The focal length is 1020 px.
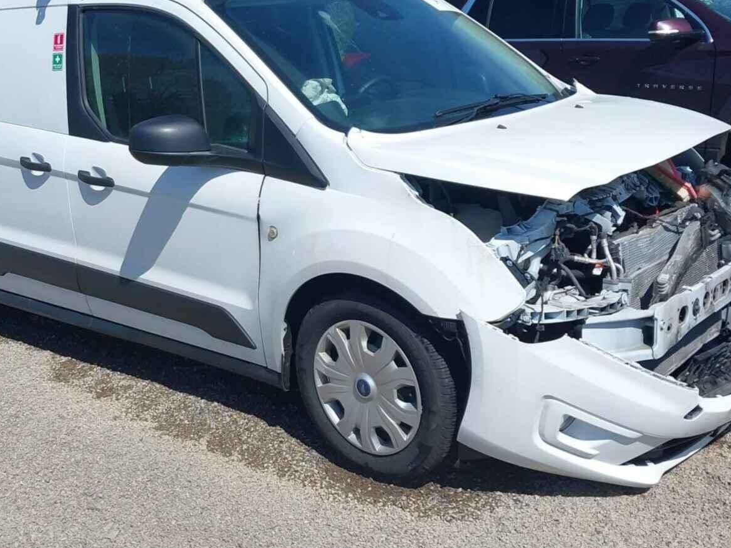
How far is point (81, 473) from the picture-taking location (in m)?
4.25

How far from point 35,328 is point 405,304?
322cm

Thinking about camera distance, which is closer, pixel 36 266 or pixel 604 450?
pixel 604 450

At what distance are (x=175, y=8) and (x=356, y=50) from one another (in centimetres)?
82

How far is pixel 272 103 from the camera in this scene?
4.04 m

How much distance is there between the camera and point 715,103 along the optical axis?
292 inches

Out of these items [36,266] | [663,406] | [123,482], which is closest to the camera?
[663,406]

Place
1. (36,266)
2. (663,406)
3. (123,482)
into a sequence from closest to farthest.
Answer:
1. (663,406)
2. (123,482)
3. (36,266)

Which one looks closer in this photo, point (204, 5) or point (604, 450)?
point (604, 450)

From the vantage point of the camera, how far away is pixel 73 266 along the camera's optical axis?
489 centimetres

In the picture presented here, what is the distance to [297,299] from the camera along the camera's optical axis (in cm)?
406

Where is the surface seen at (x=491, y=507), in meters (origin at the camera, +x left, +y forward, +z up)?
(-0.46, 3.85, -0.87)

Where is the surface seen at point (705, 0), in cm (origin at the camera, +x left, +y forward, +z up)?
(-257, 782, 208)

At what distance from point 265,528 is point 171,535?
0.35 meters

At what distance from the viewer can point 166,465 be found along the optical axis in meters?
4.28

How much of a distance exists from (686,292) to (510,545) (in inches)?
43.5

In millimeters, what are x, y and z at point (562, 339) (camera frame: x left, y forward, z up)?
(-672, 3541, -222)

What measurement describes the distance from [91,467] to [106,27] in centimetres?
201

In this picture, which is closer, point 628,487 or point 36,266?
point 628,487

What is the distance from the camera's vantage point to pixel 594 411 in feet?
11.6

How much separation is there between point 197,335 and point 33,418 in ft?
3.24

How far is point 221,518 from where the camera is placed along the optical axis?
152 inches

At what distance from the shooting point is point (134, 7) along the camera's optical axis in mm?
4519
